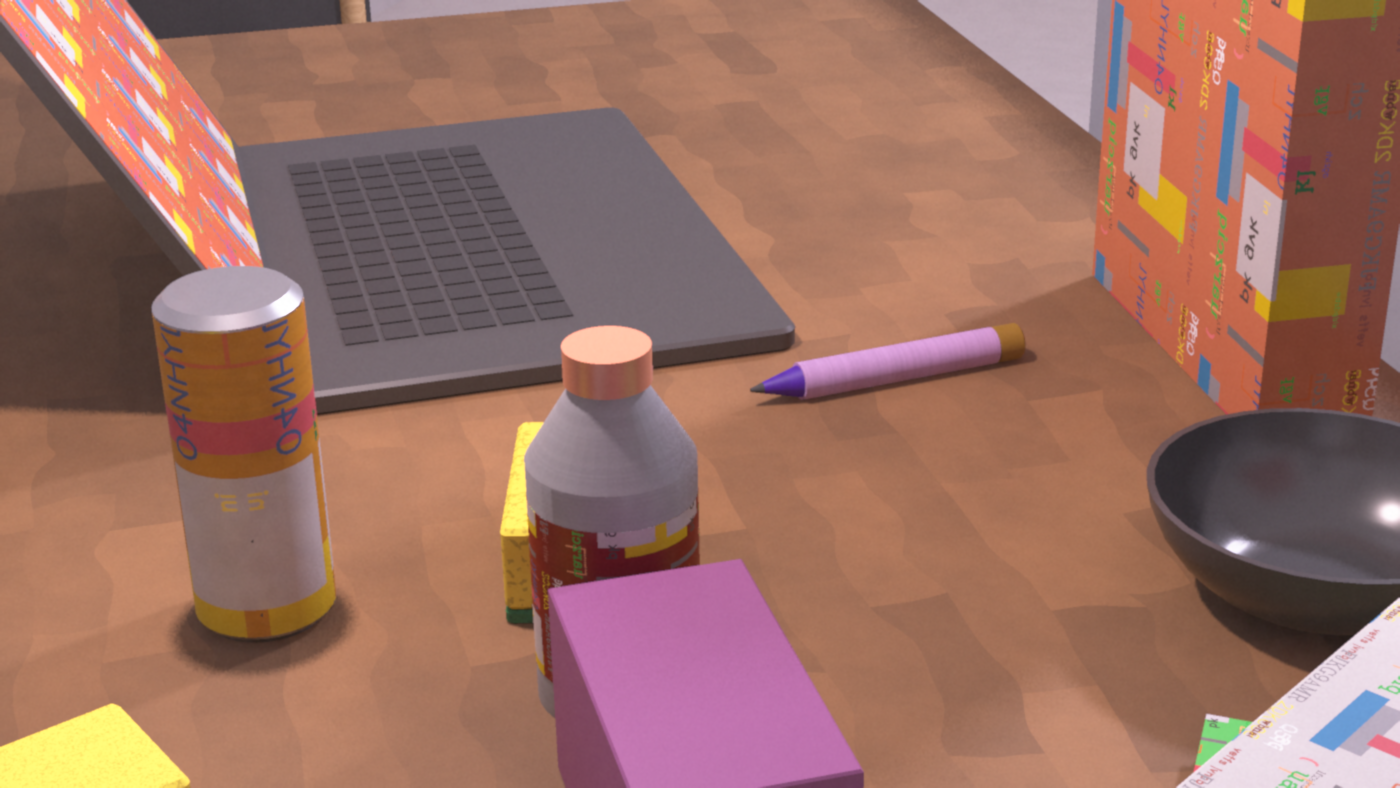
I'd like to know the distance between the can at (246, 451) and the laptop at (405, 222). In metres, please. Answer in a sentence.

A straight line from the can at (246, 451) to the laptop at (405, 222) would be 0.405 m long.

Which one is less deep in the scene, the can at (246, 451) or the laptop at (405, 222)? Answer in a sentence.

Comparing the can at (246, 451) and the laptop at (405, 222), the smaller distance from the camera belongs to the can.

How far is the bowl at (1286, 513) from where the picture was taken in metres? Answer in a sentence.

Along the camera's viewing axis, the bowl at (1286, 513) is 0.831 m out.

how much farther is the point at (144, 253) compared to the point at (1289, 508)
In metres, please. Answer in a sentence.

Depth-wise, the point at (144, 253) exceeds the point at (1289, 508) by 0.293 m.

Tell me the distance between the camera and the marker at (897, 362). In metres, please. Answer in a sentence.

From the lens, the marker at (897, 362) is about 0.955 m away.

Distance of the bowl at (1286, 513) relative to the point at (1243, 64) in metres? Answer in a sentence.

A straight line from the point at (1243, 64) to the bowl at (1286, 513) would be 0.193 m long.

